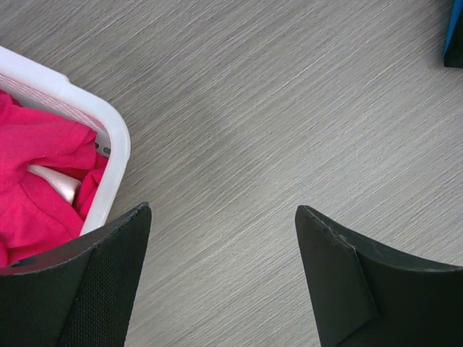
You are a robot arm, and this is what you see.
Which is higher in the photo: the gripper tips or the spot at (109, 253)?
The gripper tips.

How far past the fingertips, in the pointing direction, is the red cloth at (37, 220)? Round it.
0.05 m.

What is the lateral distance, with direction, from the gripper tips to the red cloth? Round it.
Left by 0.16 m.

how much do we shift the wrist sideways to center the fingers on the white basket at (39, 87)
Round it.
Left by 0.13 m.

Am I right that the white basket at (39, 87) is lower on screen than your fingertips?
No.

